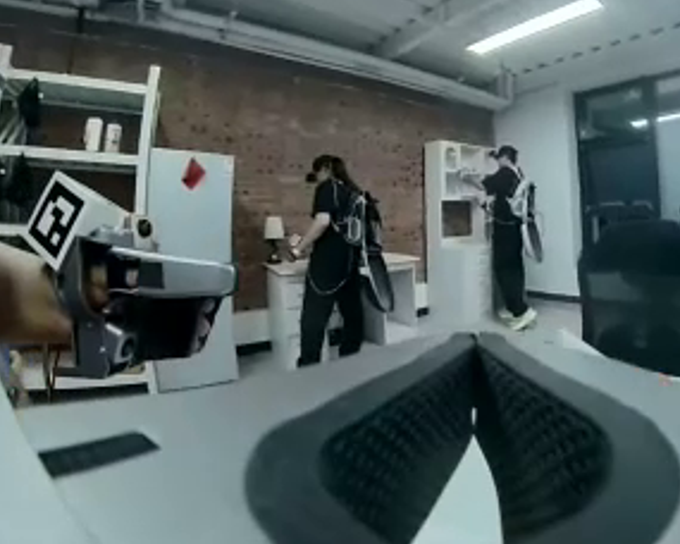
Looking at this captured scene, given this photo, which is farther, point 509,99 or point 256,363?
point 509,99

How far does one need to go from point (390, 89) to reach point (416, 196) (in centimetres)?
121.4

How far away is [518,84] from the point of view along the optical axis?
12.171 feet

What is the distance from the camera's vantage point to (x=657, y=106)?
8.164 ft

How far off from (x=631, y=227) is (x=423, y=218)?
2940 millimetres

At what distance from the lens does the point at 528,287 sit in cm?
415.5

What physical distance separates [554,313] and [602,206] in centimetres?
139.8

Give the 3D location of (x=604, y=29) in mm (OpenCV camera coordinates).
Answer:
(2401, -2226, 2211)

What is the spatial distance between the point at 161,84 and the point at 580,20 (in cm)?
368.1

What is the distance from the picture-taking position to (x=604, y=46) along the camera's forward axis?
254.3 centimetres

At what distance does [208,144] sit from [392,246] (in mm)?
1973

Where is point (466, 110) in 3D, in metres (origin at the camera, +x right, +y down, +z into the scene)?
(1.507, -1.987, 3.987)

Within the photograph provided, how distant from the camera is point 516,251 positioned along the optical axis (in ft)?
10.367

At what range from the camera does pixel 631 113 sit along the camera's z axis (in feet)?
9.129

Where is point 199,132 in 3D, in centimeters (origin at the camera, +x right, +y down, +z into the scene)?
(-117.7, -103.3, 284.1)

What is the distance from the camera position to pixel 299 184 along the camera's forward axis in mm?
3260

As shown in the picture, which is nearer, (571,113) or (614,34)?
(614,34)

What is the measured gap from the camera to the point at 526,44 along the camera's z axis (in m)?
2.808

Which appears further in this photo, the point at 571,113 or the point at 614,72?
the point at 571,113

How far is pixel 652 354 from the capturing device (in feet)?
3.058

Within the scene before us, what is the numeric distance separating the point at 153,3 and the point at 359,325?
9.294 feet
